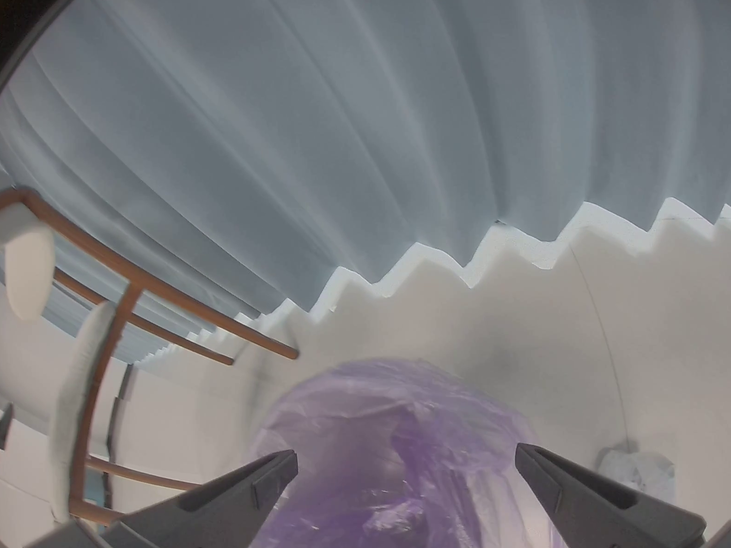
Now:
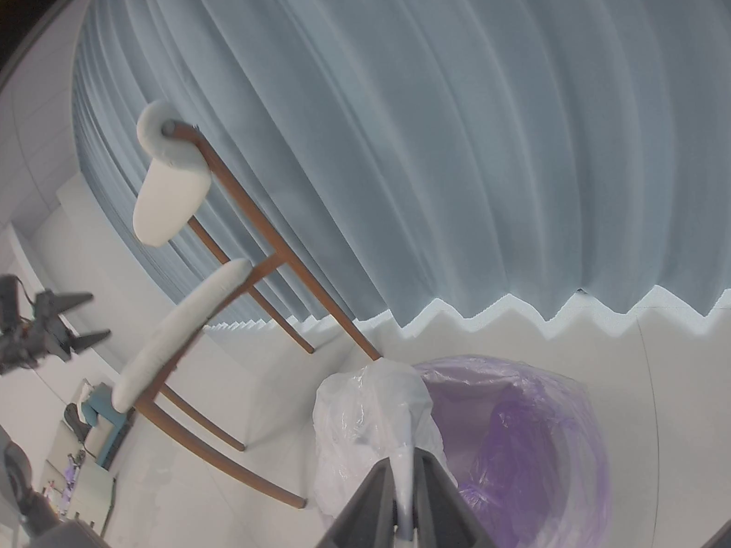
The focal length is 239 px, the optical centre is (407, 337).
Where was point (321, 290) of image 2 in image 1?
[198, 305]
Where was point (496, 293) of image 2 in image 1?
[401, 245]
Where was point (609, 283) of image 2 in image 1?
[529, 209]
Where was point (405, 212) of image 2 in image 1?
[269, 179]
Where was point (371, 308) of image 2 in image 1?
[270, 298]
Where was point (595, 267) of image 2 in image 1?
[510, 194]
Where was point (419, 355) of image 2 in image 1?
[334, 338]
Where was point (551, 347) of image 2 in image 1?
[475, 297]
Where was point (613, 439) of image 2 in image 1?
[565, 391]
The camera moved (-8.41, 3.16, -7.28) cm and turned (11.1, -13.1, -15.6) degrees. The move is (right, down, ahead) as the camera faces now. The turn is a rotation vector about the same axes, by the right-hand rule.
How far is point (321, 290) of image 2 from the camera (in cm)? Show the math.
Same point in image 1: (198, 305)
Lens distortion: too large to triangulate
Depth by eye ~ 50.9 cm
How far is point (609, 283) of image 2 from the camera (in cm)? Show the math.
Same point in image 1: (529, 209)
Lens distortion: too large to triangulate
Depth by eye ~ 39.8 cm
